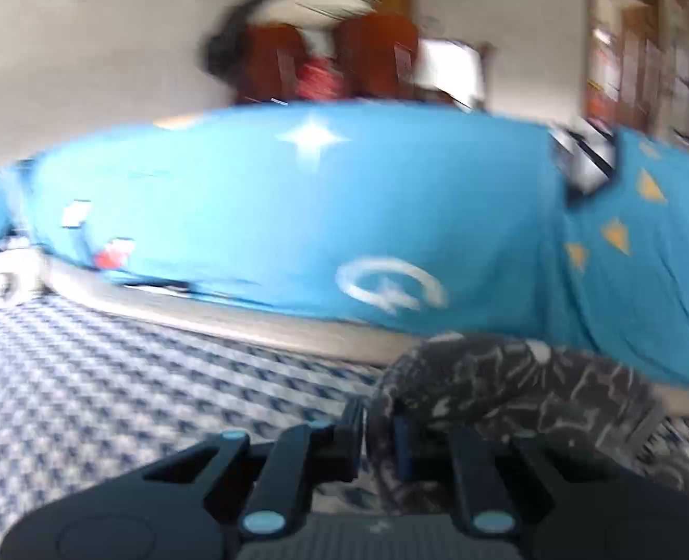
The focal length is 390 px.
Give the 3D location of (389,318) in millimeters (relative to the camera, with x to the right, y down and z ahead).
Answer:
(33, 29, 290)

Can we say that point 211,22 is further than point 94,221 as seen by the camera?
Yes

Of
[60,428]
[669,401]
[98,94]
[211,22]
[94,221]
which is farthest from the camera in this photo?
[211,22]

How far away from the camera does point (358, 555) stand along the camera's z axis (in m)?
0.049

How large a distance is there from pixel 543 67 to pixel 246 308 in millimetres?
3896

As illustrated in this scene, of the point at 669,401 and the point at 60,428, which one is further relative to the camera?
the point at 60,428

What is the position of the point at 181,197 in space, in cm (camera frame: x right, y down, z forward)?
(-15.9, -8.2, 34.9)

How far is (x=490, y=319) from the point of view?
26.0 centimetres

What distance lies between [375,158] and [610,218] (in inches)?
6.79

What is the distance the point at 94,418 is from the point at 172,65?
4.602 ft

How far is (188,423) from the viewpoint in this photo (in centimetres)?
23.6

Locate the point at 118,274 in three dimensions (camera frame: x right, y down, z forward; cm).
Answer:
(-26.4, -1.3, 39.9)

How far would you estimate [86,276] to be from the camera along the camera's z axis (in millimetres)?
404

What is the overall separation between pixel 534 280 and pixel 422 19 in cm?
403.4

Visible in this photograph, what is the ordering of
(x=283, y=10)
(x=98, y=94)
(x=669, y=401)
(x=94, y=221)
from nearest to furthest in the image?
(x=669, y=401), (x=94, y=221), (x=98, y=94), (x=283, y=10)

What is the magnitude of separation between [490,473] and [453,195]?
217 mm

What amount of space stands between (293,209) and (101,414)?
0.725 ft

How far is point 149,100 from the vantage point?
1156 millimetres

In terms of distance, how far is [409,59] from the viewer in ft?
4.082

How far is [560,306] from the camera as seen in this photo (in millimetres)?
238

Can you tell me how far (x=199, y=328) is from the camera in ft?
1.048

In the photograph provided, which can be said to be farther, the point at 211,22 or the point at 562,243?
the point at 211,22

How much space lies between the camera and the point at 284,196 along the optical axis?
30.7 cm
